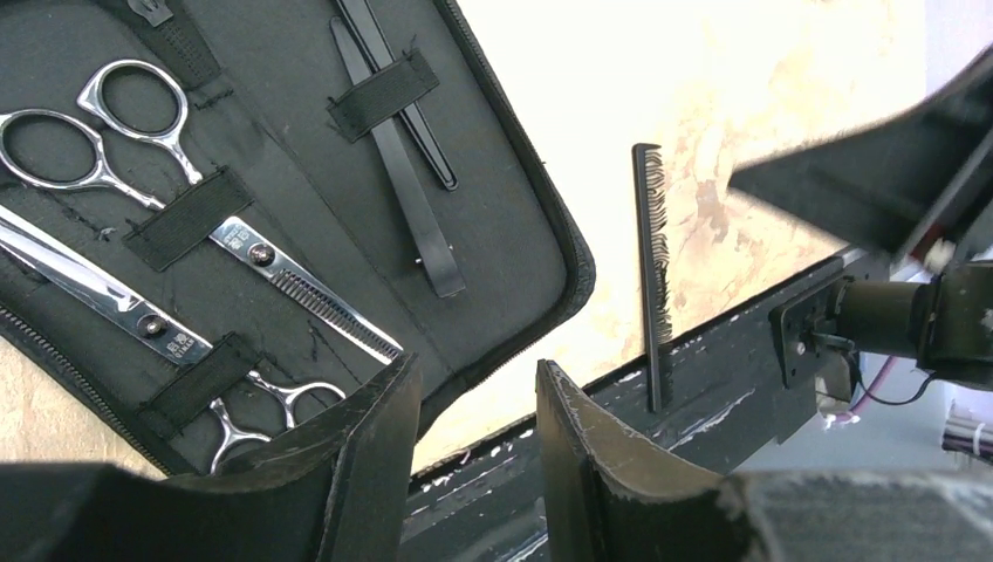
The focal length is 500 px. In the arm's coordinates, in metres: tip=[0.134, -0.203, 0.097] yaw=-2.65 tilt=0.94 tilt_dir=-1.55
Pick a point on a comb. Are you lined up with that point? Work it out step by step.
Comb: pixel (650, 176)
Spot straight below the gripper: (379, 333)
Gap right in the image ≈ 0.175 m
Gap up in the image ≈ 0.088 m
Image right, in the arm's axes = (cos(yaw), sin(yaw)) = (cos(-2.65), sin(-2.65)) = (-0.882, -0.472)
Image up, in the arm's axes = (-sin(yaw), cos(yaw)) = (0.472, -0.882)
Move = gap right × image right + gap up × image up = 0.175 × (-0.882, -0.472) + 0.088 × (0.472, -0.882) = (-0.113, -0.160) m
Target = tip + move = (0.134, -0.203) + (-0.113, -0.160) = (0.021, -0.363) m
Length of the move = √((-0.113)² + (-0.160)²) = 0.196 m
Lined up (within 0.02 m)? 0.196 ≥ 0.02, so no
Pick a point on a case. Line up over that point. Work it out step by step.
Case: pixel (278, 137)
Spot straight below the gripper: (379, 333)
Gap right in the image ≈ -0.042 m
Gap up in the image ≈ 0.079 m
Image right, in the arm's axes = (cos(yaw), sin(yaw)) = (cos(-2.65), sin(-2.65)) = (-0.882, -0.472)
Image up, in the arm's axes = (-sin(yaw), cos(yaw)) = (0.472, -0.882)
Move = gap right × image right + gap up × image up = -0.042 × (-0.882, -0.472) + 0.079 × (0.472, -0.882) = (0.074, -0.050) m
Target = tip + move = (0.134, -0.203) + (0.074, -0.050) = (0.208, -0.253) m
Length of the move = √(0.074² + (-0.050)²) = 0.089 m
Lined up already (within 0.02 m)? 0.089 ≥ 0.02, so no
